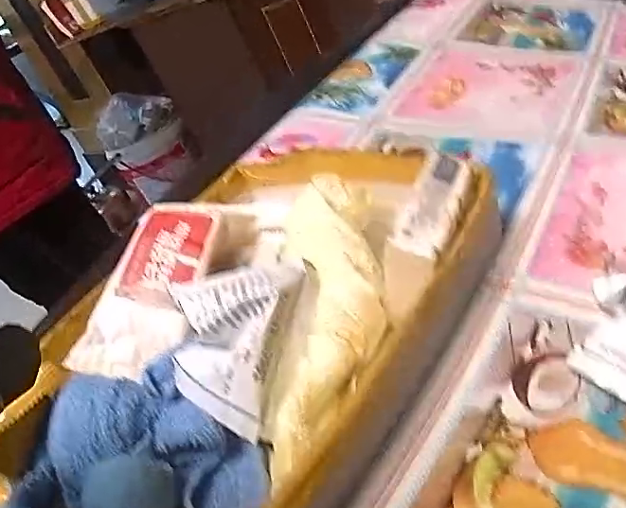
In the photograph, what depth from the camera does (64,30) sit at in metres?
1.847

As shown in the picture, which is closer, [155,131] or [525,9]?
[525,9]

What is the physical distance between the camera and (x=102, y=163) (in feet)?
7.300

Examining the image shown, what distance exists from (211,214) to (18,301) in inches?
79.02

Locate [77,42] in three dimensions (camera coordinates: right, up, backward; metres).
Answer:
(-0.800, 0.802, -1.888)

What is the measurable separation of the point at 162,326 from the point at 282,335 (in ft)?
0.267

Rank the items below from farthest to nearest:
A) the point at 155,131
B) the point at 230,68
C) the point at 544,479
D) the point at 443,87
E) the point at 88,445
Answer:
the point at 155,131 > the point at 230,68 > the point at 443,87 > the point at 88,445 > the point at 544,479

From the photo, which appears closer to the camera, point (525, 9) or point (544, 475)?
point (544, 475)

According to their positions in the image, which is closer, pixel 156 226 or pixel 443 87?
pixel 156 226

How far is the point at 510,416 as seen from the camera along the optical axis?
0.216m

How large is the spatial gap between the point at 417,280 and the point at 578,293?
8.4 cm

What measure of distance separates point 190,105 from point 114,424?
1.695 m

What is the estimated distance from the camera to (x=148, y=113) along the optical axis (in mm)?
1892

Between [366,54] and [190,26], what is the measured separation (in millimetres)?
1186

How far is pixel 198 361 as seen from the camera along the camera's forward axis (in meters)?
0.238

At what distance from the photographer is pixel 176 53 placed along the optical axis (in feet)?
5.422

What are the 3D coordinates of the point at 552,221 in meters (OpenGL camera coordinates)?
(0.129, 0.022, -0.297)

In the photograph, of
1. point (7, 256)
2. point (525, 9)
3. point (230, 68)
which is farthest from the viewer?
point (230, 68)

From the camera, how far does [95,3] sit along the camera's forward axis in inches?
66.04

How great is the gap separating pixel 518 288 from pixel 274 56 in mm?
1407

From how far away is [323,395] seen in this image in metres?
0.227

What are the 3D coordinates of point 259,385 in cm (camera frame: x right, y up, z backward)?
(-2.1, -5.2, -22.4)

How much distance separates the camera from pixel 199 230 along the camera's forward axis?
1.025ft
